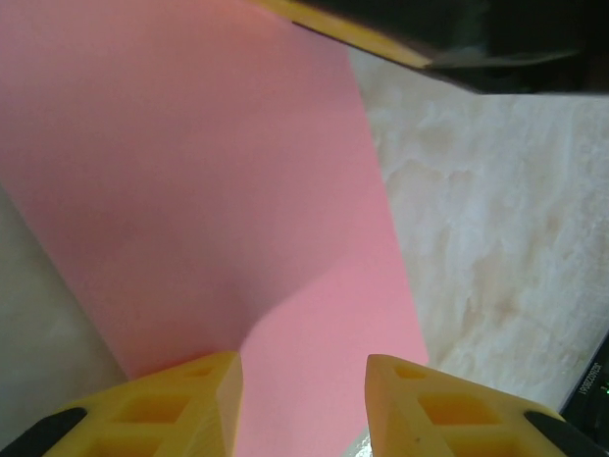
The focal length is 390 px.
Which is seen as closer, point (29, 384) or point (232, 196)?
point (29, 384)

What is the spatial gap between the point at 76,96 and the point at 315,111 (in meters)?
0.060

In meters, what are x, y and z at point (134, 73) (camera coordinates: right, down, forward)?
(-0.035, -0.032, 0.078)

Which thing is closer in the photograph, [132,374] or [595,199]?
[132,374]

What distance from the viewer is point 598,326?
0.362 meters

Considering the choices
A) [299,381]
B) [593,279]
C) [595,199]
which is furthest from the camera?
[593,279]

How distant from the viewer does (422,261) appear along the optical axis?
0.510 feet

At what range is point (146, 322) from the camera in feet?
0.288

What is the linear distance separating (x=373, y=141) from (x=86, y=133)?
84 mm

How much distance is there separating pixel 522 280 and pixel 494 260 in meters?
0.044

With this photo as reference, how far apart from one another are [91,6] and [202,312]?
2.72 inches

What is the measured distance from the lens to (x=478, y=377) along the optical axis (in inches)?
8.14

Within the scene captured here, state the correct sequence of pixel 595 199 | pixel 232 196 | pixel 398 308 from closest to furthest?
pixel 232 196, pixel 398 308, pixel 595 199

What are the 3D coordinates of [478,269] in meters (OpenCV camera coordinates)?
(0.084, 0.020, 0.187)

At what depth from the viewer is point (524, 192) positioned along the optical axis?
20.8 centimetres

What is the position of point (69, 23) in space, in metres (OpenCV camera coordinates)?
(-0.043, -0.038, 0.070)

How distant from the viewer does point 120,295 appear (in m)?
0.083

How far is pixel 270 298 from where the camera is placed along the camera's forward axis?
109 millimetres

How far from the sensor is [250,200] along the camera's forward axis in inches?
3.95

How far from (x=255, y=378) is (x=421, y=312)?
0.081m

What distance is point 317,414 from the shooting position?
13.0 centimetres

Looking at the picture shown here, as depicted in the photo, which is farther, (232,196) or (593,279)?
(593,279)

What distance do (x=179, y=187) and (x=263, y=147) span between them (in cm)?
2.5
